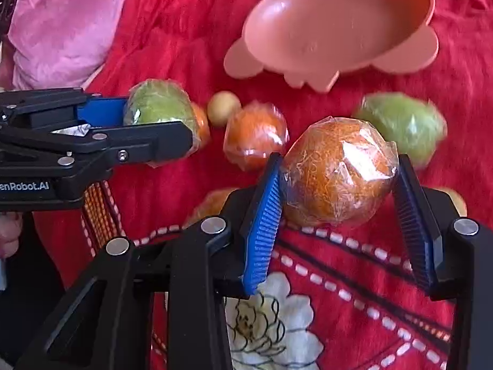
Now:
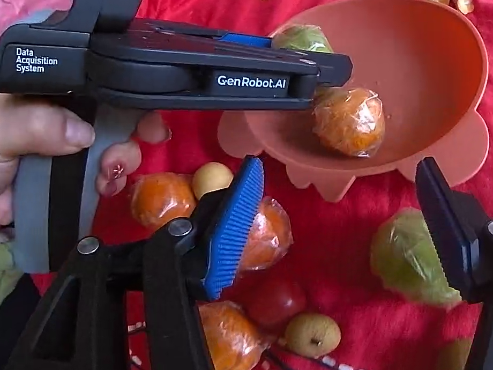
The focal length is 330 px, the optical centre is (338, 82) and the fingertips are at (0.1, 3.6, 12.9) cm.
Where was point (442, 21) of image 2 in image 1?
out of view
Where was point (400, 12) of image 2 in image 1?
out of view
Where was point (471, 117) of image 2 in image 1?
[422, 30]
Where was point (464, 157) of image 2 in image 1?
[418, 56]
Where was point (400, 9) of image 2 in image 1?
out of view
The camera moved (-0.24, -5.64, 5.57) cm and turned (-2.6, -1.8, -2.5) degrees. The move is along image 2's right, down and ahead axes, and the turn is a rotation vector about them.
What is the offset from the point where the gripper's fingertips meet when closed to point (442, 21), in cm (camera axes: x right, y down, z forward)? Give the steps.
Match in image 1: out of view, so can't triangulate
Depth by eye: about 20.5 cm
Right of the camera: about 6.8 cm
Down from the camera: about -4.0 cm
From the fingertips = (right, down, depth) - fingertips = (6.8, -4.0, 20.5) - (0.1, 3.6, 12.9) = (6.7, -7.6, 7.6) cm
Between the fingers? no
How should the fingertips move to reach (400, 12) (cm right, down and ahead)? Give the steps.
Match in image 1: out of view, so can't triangulate
Depth by eye: about 22.3 cm
Right of the camera: about 4.3 cm
Down from the camera: about -4.9 cm
From the fingertips = (right, down, depth) - fingertips = (4.3, -4.9, 22.3) - (0.1, 3.6, 12.9) = (4.2, -8.5, 9.4) cm
Between the fingers? no
